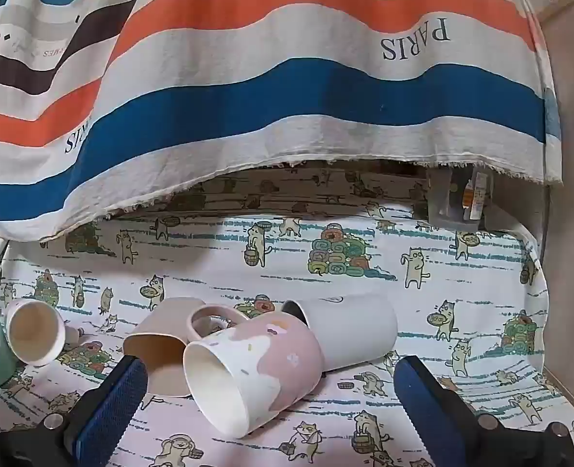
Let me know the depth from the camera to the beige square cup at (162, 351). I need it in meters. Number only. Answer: 0.280
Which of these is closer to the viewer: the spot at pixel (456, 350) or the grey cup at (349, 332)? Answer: grey cup at (349, 332)
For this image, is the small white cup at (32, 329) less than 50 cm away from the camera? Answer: yes
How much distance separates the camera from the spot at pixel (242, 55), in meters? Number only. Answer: 0.306
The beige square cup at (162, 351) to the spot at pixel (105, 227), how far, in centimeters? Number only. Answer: 22.7
